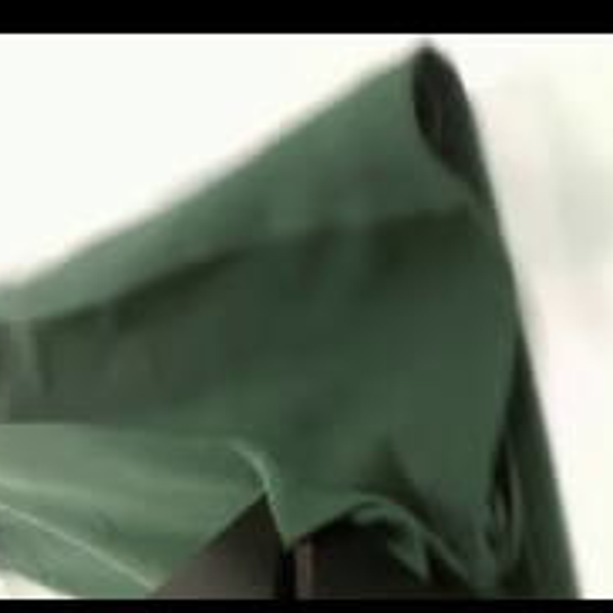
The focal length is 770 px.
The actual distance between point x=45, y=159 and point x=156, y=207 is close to 81 mm.
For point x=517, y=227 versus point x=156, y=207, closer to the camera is point x=517, y=227.
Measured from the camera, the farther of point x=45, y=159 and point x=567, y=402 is point x=45, y=159.
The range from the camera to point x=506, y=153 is 188 mm.
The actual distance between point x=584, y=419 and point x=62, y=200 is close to 238 mm.
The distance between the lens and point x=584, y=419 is 190 mm.
